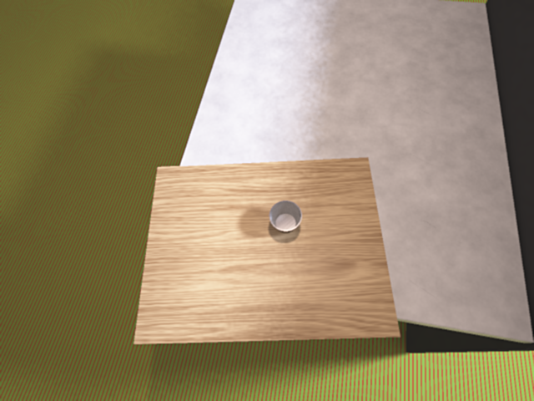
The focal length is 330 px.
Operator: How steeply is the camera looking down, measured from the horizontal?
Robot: ~65°
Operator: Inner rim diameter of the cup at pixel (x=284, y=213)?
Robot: ~2.6 in
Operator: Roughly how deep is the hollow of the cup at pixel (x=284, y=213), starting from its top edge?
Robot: ~1.8 in
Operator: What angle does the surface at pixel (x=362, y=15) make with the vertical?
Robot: ~90°
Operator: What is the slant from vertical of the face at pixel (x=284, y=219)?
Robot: ~88°
